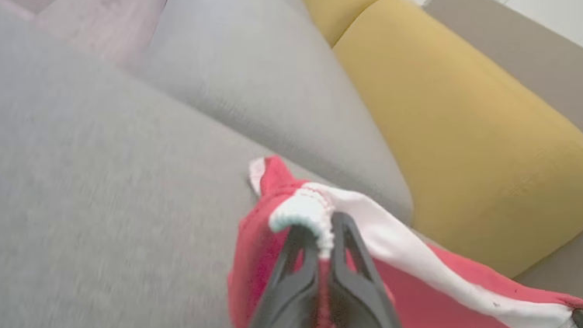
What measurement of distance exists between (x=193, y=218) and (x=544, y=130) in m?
0.749

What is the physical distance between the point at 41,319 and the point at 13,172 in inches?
3.41

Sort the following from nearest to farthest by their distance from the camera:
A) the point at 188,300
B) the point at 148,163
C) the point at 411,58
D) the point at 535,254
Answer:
the point at 188,300 → the point at 148,163 → the point at 535,254 → the point at 411,58

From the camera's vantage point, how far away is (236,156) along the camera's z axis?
0.378 metres

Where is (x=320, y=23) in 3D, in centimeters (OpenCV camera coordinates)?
(13.8, -65.4, 182.2)

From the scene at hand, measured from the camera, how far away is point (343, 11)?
1694 mm

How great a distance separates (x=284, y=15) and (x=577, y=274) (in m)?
1.038

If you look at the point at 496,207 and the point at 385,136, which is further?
the point at 385,136

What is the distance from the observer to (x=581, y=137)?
2.446 ft

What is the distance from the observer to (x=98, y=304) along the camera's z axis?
0.612 ft

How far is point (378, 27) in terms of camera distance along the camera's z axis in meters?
1.418

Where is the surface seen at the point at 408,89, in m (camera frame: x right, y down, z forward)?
(0.342, -0.216, 1.099)

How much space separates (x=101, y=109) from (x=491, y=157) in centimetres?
73.9

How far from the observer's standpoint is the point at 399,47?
1.246 meters

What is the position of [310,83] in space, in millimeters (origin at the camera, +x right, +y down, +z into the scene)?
(43, -168, 813)

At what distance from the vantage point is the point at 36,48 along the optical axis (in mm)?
310

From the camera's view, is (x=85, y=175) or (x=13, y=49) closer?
(x=85, y=175)

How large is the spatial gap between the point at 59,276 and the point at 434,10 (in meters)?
1.875

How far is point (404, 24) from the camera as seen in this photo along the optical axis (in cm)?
130.2

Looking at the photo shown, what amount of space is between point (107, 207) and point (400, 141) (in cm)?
88.8

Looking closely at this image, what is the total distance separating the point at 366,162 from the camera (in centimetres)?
74.0

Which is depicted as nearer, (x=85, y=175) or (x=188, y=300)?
(x=188, y=300)

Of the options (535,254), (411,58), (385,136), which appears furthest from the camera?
(411,58)
